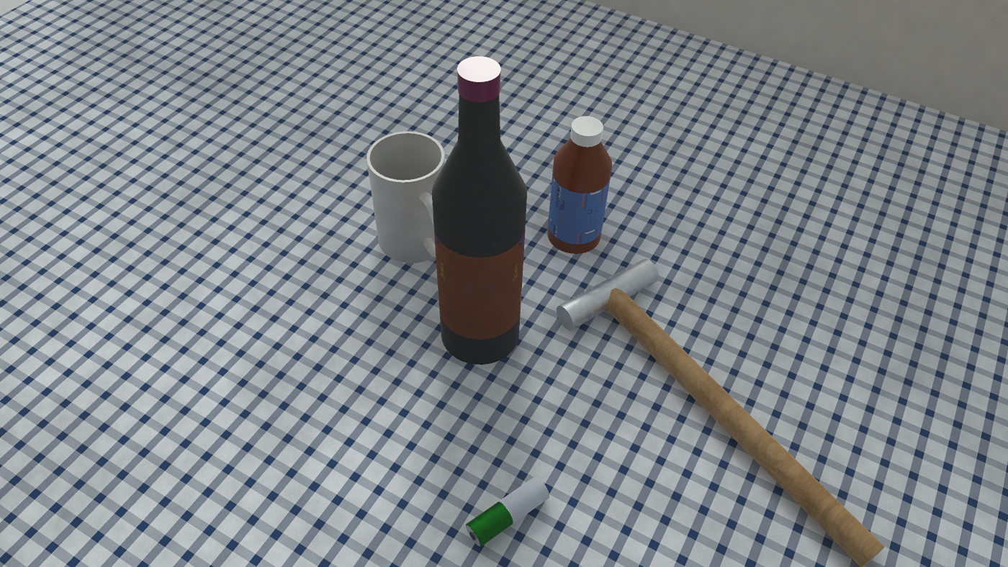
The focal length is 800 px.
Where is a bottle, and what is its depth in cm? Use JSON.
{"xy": [479, 226], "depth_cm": 61.7}
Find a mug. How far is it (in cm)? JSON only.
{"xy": [405, 198], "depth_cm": 76.9}
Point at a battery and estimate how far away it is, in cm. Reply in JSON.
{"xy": [507, 511], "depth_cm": 64.2}
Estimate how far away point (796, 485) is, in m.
0.660
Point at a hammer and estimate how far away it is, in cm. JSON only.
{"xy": [718, 404], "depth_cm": 70.7}
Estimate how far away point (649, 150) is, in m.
0.965
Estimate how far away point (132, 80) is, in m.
1.035
